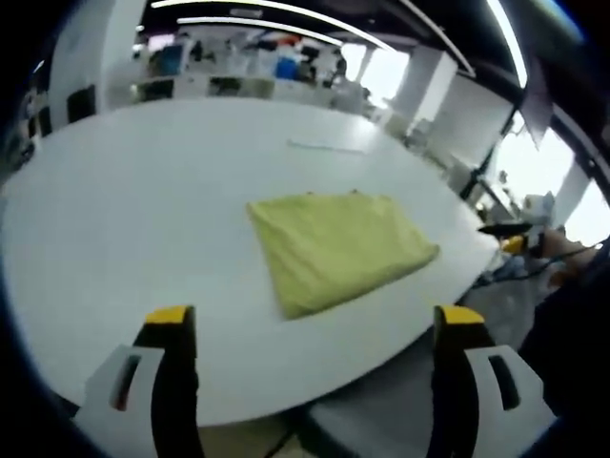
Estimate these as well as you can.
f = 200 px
<question>The spot at pixel (408, 127) or the spot at pixel (323, 344), which one's closer?</question>
<answer>the spot at pixel (323, 344)</answer>
<question>Estimate how far from the lens the spot at pixel (160, 183) is.</question>
<answer>about 321mm</answer>
<question>Given the spot at pixel (170, 101) and the spot at pixel (473, 160), return the one closer to the camera.</question>
<answer>the spot at pixel (170, 101)</answer>
